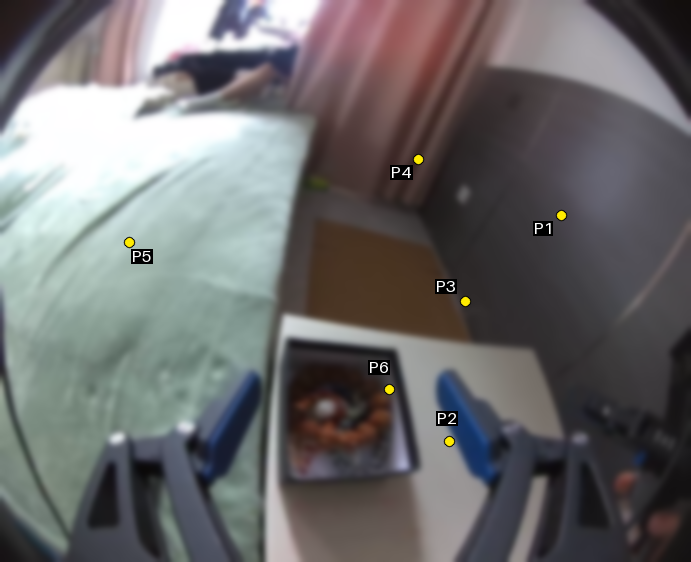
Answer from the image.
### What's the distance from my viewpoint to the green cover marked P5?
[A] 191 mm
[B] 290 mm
[B]

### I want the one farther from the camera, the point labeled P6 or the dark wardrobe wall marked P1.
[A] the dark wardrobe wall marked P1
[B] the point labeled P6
[A]

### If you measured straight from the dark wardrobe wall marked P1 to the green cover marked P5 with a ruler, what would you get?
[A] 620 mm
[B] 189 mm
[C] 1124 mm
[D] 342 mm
[C]

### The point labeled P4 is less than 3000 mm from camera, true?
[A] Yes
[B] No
[A]

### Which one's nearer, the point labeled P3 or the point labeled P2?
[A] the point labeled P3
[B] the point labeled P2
[B]

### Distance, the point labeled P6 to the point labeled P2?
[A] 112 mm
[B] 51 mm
[A]

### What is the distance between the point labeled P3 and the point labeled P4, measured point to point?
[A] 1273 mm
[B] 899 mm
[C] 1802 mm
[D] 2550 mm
[B]

